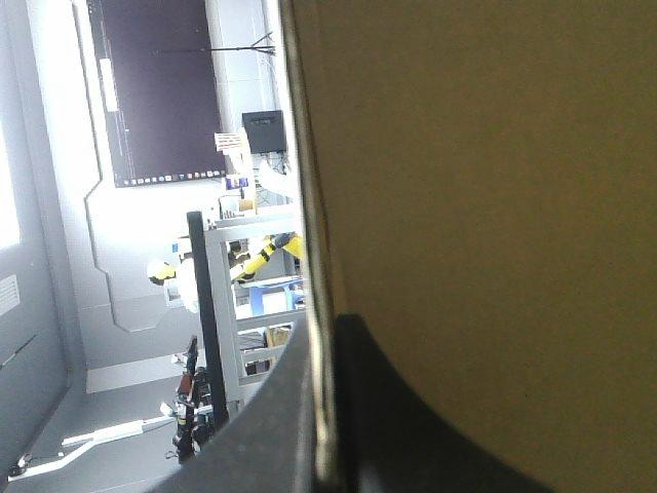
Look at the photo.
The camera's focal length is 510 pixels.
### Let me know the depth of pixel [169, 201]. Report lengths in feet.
approximately 14.6 ft

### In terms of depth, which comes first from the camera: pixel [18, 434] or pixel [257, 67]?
pixel [18, 434]

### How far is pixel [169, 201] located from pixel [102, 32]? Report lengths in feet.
approximately 4.8 ft

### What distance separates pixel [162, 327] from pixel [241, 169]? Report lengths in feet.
approximately 5.4 ft

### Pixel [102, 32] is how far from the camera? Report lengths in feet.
approximately 13.5 ft

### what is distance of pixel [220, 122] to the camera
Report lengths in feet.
approximately 14.5 ft

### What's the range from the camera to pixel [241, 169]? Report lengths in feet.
approximately 14.1 ft

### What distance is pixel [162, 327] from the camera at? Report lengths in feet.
approximately 15.2 ft

